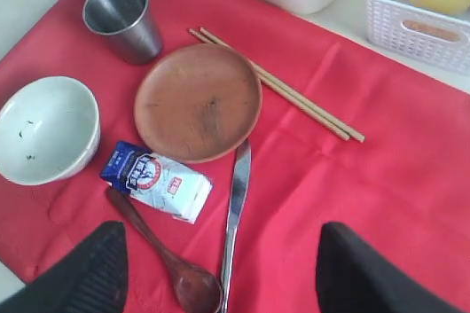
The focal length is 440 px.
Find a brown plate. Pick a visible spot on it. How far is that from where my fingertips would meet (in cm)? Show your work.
Where the fingertips would meet: pixel (226, 254), depth ≈ 12.0 cm
Brown plate: pixel (198, 105), depth ≈ 49.6 cm
Forward = object depth - fingertip depth = 49.6 - 12.0 = 37.6 cm
Right of the fingertips ≈ -2.7 cm
Down from the fingertips ≈ -6.4 cm
Total distance = √(forward² + right² + down²) = √(37.6² + (-2.7)² + (-6.4)²) = 38.2 cm
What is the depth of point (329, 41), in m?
0.486
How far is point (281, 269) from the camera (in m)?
0.409
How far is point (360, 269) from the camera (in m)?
0.090
